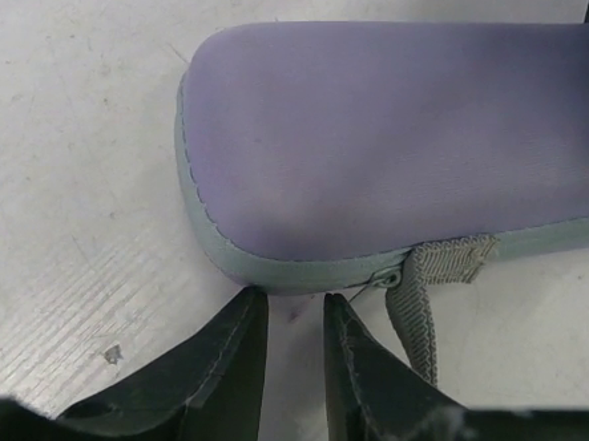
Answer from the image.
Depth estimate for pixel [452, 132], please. It's about 13.9 centimetres away.
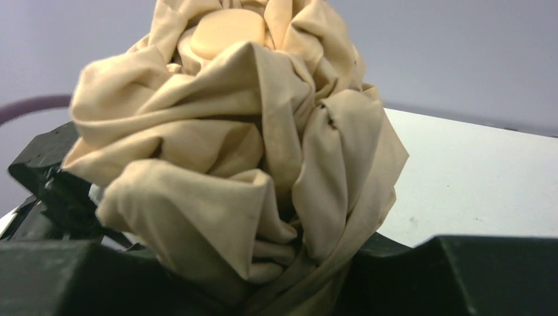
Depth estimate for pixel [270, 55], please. It's about 6.3 centimetres away.
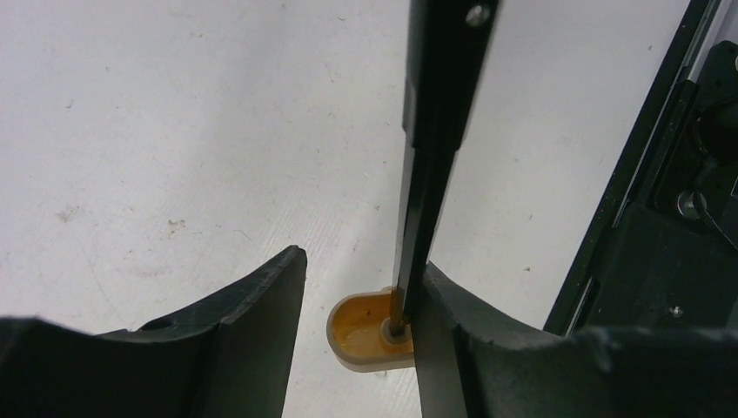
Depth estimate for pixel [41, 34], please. It's about 35.5 centimetres away.
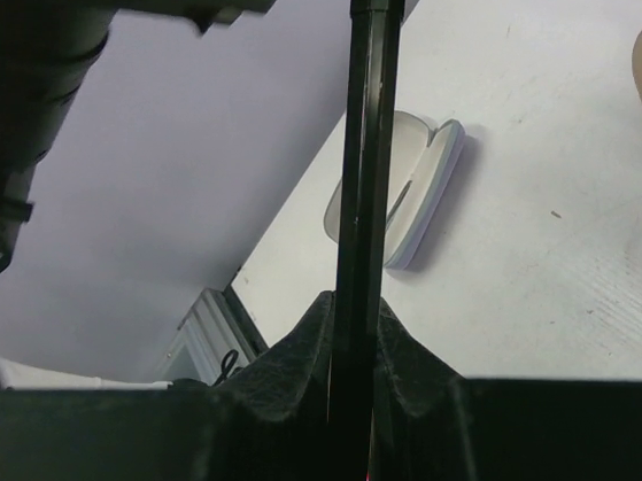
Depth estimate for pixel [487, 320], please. It's about 47.4 centimetres away.
